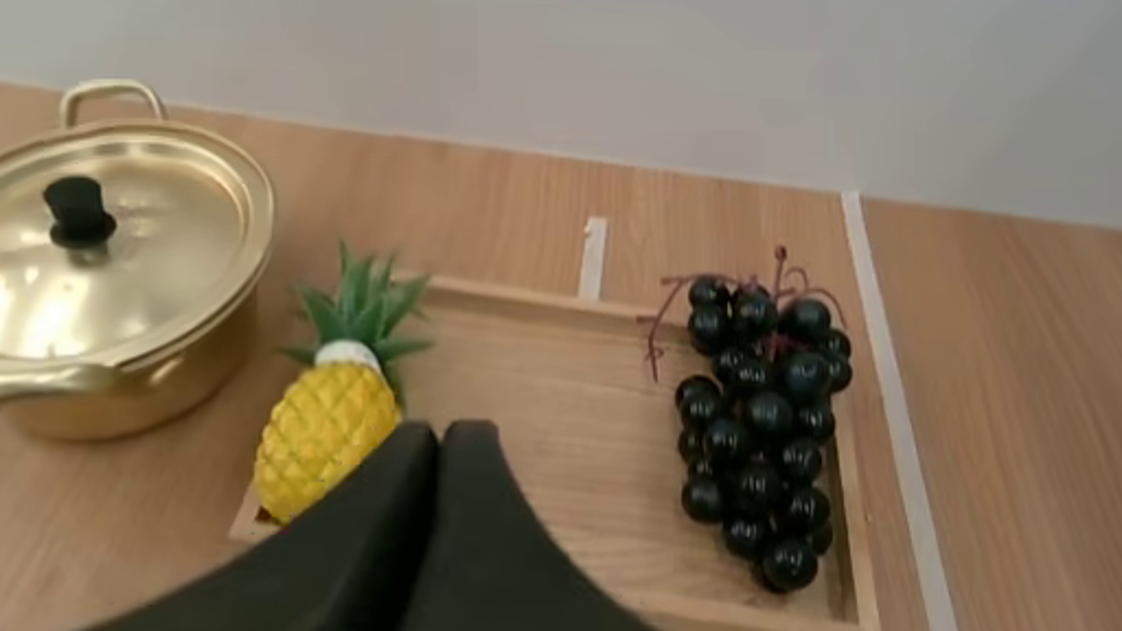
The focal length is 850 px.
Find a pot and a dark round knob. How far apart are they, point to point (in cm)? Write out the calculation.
Pot: pixel (75, 283), depth ~ 36.8 cm
Dark round knob: pixel (84, 224), depth ~ 38.0 cm
Gap in the image plane ~ 2.6 cm
Depth gap = 38.0 - 36.8 = 1.2 cm
Total distance = sqrt(gap in the image plane**2 + depth gap**2) = sqrt(2.6**2 + 1.2**2) = 2.9 cm
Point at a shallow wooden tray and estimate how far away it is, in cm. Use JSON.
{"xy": [551, 366], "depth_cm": 43.4}
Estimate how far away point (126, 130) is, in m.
0.449
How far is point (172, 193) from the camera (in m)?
0.417
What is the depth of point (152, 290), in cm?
37.1
